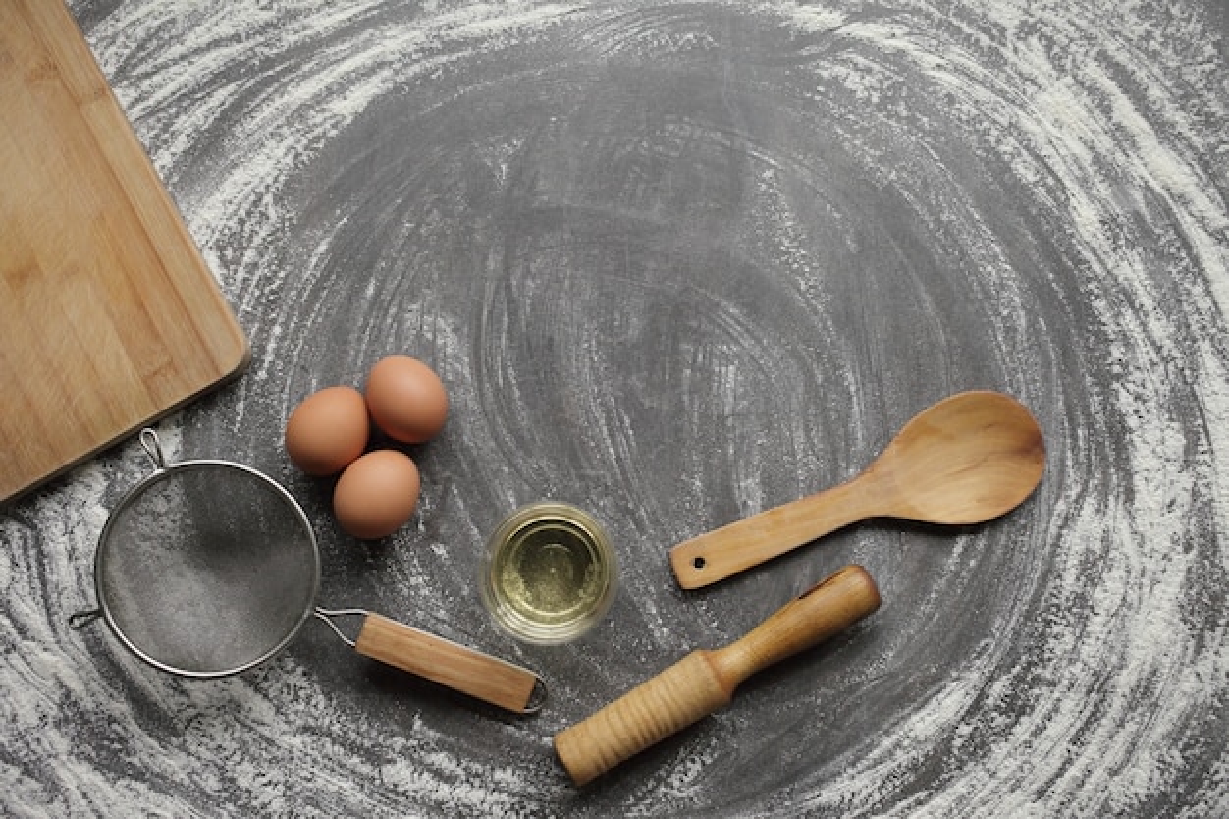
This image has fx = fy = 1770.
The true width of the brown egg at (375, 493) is 4.7 cm.
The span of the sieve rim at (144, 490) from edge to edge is 13.7 cm.
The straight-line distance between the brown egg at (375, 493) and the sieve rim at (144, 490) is 15.2 cm.
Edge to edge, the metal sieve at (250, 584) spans 12.3 cm.
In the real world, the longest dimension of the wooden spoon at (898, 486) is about 24.5 cm.
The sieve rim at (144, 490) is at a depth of 109.6 cm.
